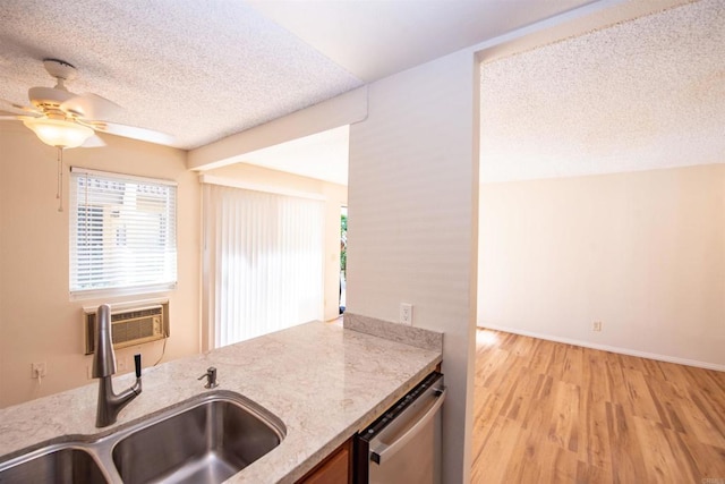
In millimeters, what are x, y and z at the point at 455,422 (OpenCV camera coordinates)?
(446, 859, 1369)

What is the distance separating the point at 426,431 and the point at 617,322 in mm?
4028

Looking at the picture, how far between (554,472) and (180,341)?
3515 mm

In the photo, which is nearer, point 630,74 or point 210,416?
point 210,416

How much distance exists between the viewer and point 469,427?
1408 mm

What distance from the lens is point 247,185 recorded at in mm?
3510

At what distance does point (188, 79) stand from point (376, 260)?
153 centimetres

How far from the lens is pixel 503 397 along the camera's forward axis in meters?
2.69

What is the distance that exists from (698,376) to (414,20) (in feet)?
15.1

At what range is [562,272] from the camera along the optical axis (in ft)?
13.6

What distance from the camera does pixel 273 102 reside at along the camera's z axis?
6.49ft

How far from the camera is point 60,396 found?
40.3 inches

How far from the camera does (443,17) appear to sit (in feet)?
3.89

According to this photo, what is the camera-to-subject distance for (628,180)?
3.71 m

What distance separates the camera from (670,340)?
350cm

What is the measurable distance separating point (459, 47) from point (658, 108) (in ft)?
5.78

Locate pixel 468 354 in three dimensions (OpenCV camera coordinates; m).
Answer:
(0.50, 0.53, 1.36)

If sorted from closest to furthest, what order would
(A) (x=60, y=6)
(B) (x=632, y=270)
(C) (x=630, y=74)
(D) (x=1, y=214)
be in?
1. (A) (x=60, y=6)
2. (C) (x=630, y=74)
3. (D) (x=1, y=214)
4. (B) (x=632, y=270)

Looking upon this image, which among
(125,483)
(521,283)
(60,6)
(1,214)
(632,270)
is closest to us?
(125,483)

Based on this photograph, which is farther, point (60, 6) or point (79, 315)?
point (79, 315)

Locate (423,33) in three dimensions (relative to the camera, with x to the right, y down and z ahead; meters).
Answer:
(0.27, -0.93, 1.28)

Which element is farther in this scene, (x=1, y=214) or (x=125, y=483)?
(x=1, y=214)

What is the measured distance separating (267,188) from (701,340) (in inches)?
217
